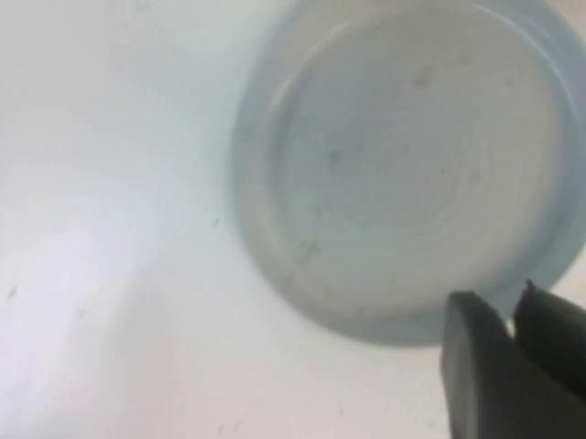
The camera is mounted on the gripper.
Q: Would the spot at 56,206 be more than 30 in from the camera in this shot?
A) No
B) Yes
A: A) No
Q: Between the spot at 536,186 and the spot at 206,390, how far is it?
A) 9 in
B) 5 in
A: A) 9 in
Q: Can you tell how far the spot at 184,26 is from the camera?
A) 15 in
B) 32 in
C) 47 in
D) 22 in
A: A) 15 in
